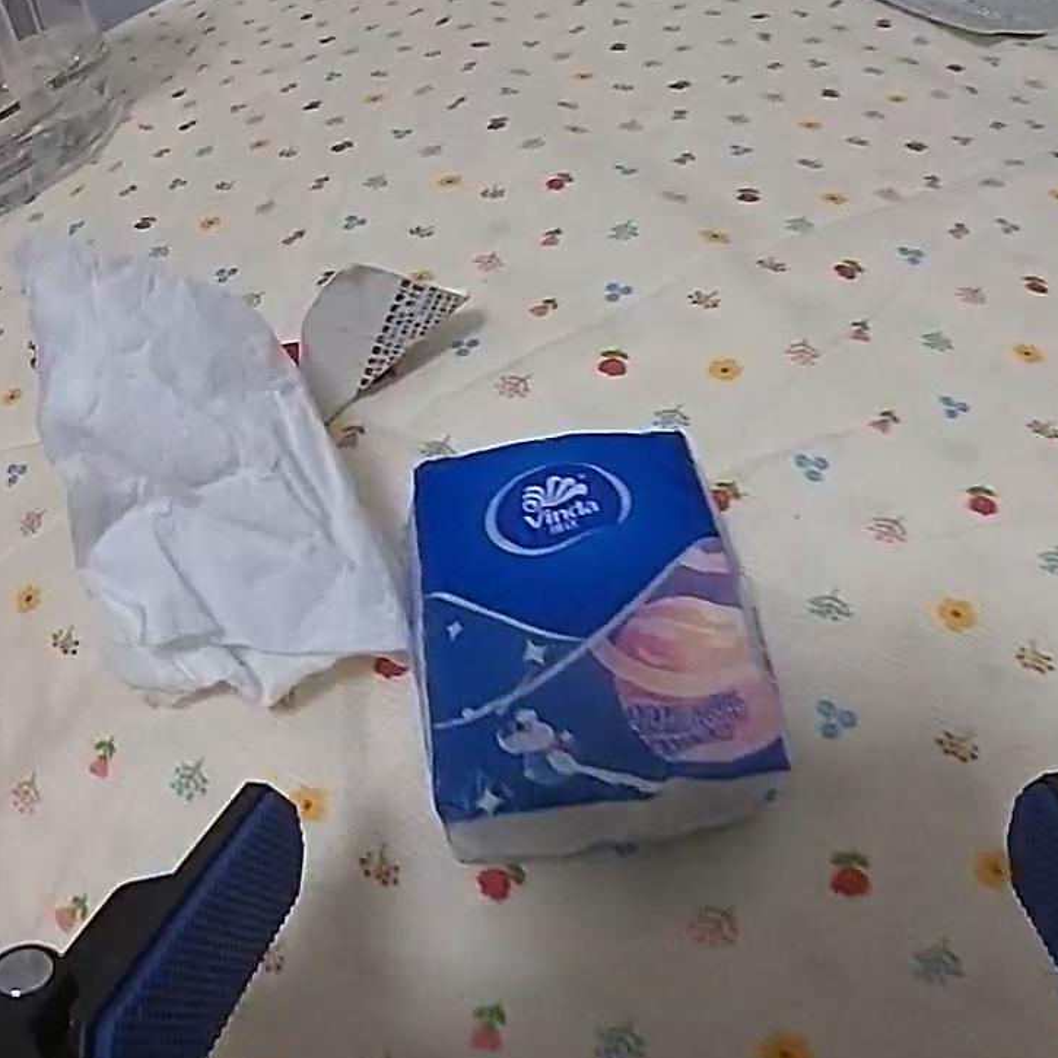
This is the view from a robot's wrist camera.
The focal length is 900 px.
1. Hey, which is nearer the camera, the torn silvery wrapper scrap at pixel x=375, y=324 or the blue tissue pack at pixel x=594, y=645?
The blue tissue pack.
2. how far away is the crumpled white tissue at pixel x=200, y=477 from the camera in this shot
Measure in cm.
13.5 cm.
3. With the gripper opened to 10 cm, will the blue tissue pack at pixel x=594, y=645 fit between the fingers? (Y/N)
Y.
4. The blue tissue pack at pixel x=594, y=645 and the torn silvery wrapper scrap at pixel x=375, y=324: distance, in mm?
98 mm.
